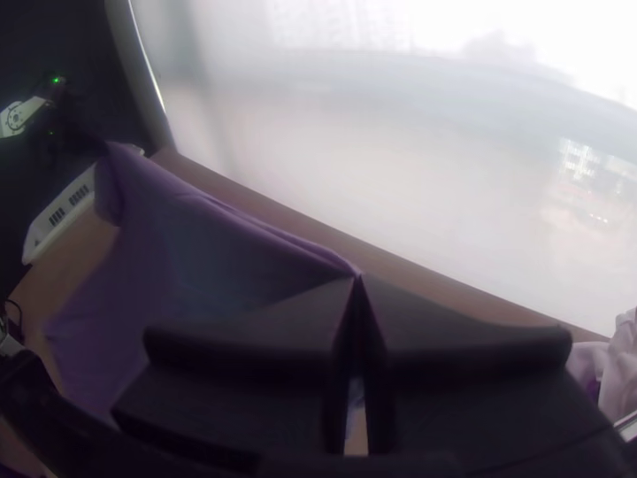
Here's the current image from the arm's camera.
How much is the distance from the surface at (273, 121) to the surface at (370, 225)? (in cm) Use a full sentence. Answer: distance from the surface at (273, 121) to the surface at (370, 225) is roughly 31.3cm
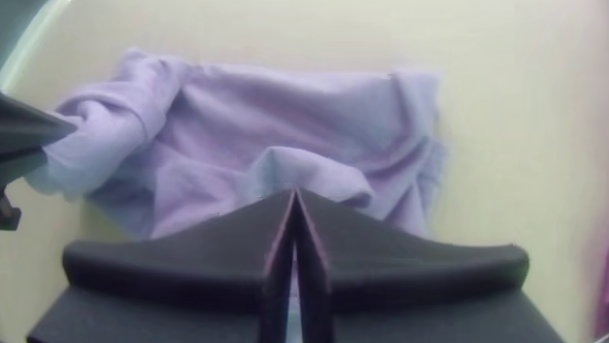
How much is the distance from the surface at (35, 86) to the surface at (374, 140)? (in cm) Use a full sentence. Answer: distance from the surface at (35, 86) to the surface at (374, 140) is roughly 65.0cm
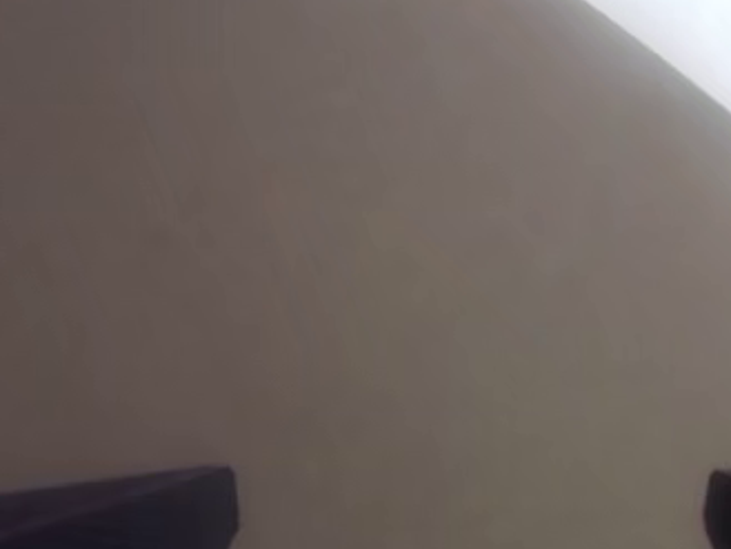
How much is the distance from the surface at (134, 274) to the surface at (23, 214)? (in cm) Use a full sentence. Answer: distance from the surface at (134, 274) to the surface at (23, 214) is roughly 8.0cm
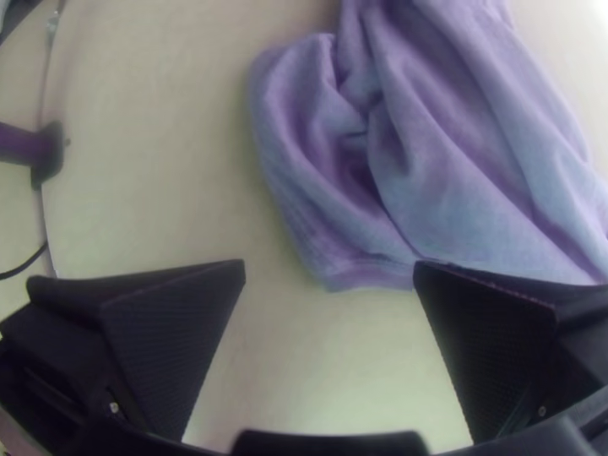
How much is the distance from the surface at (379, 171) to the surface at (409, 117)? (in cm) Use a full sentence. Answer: distance from the surface at (379, 171) to the surface at (409, 117) is roughly 2.9cm
